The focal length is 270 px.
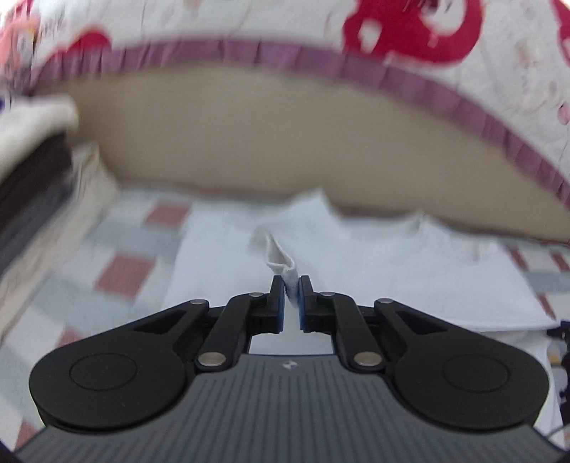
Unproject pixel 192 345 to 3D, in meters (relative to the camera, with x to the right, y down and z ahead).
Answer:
(-0.031, 0.037, 0.079)

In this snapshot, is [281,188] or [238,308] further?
[281,188]

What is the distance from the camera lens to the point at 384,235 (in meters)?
0.447

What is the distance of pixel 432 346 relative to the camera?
63 mm

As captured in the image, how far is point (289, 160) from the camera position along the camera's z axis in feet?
1.547

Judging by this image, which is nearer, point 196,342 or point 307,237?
point 196,342

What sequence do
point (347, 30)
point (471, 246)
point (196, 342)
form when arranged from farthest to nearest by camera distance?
point (471, 246) → point (347, 30) → point (196, 342)

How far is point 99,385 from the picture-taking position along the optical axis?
1.77 inches

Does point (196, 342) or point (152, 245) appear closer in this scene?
point (196, 342)

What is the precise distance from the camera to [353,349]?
0.221ft

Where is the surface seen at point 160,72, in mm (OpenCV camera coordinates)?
(-245, -314, 404)

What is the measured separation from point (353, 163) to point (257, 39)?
266 mm

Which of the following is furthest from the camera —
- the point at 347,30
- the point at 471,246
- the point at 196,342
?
the point at 471,246

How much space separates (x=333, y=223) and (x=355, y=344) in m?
0.360

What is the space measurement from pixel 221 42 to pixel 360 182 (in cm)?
34.8

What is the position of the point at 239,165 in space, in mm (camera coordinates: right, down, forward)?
(-91, -134, 502)

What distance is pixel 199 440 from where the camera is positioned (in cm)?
3.7

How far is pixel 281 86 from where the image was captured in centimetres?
38.6

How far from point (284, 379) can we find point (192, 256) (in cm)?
33.6

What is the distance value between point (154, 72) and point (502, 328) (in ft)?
2.546

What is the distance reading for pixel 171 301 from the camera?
30.6cm

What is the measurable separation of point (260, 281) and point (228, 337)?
0.873 ft

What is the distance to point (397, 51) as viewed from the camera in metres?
0.308
